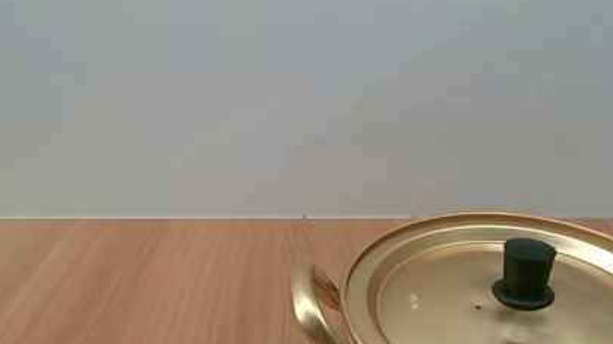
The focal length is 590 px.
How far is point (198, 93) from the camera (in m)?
0.456
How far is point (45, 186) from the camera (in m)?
0.495
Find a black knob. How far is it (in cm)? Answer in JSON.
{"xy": [522, 289], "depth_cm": 26.0}
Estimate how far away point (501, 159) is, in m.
0.483
